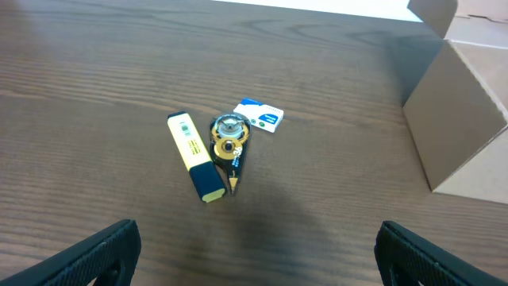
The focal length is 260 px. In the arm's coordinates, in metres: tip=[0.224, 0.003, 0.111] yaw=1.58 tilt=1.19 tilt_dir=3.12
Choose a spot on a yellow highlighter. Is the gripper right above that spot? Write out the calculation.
Yellow highlighter: at (209, 183)
Spot straight below the gripper: below the picture
Error right in the picture ≈ -0.033 m
Error up in the picture ≈ 0.091 m
Picture right, in the arm's axes = (cos(yaw), sin(yaw)) = (cos(1.58), sin(1.58)) = (-0.009, 1.000)
Picture up, in the arm's axes = (-sin(yaw), cos(yaw)) = (-1.000, -0.009)
Move = error right * picture right + error up * picture up = -0.033 * (-0.009, 1.000) + 0.091 * (-1.000, -0.009) = (-0.091, -0.034) m
Goal = tip + move = (0.224, 0.003) + (-0.091, -0.034) = (0.133, -0.031) m
Distance to move = sqrt((-0.091)^2 + (-0.034)^2) = 0.097 m
Lined up (within 0.02 m)? 0.097 >= 0.02, so no
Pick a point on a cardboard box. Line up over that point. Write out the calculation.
Cardboard box: at (456, 112)
Spot straight below the gripper: below the picture
Error right in the picture ≈ 0.194 m
Error up in the picture ≈ 0.145 m
Picture right, in the arm's axes = (cos(yaw), sin(yaw)) = (cos(1.58), sin(1.58)) = (-0.009, 1.000)
Picture up, in the arm's axes = (-sin(yaw), cos(yaw)) = (-1.000, -0.009)
Move = error right * picture right + error up * picture up = 0.194 * (-0.009, 1.000) + 0.145 * (-1.000, -0.009) = (-0.147, 0.193) m
Goal = tip + move = (0.224, 0.003) + (-0.147, 0.193) = (0.077, 0.196) m
Distance to move = sqrt((-0.147)^2 + 0.193^2) = 0.243 m
Already lined up (within 0.02 m)? 0.243 >= 0.02, so no
